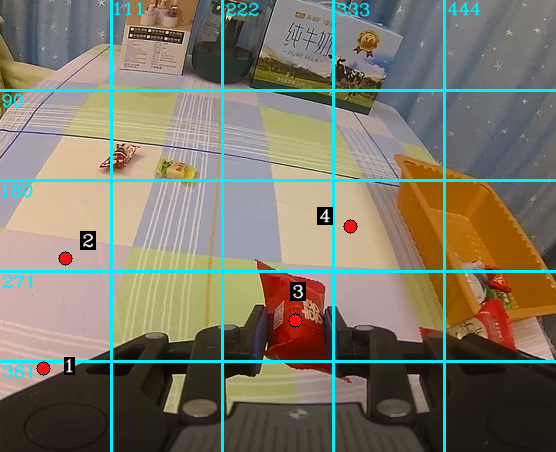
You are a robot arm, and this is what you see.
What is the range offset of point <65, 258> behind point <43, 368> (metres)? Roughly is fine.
0.07 meters.
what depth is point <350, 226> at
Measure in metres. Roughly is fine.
0.41 meters.
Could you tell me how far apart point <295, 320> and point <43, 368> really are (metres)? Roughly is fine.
0.20 meters.
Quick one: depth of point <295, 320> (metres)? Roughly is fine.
0.14 meters.
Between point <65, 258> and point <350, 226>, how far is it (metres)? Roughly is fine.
0.32 meters.
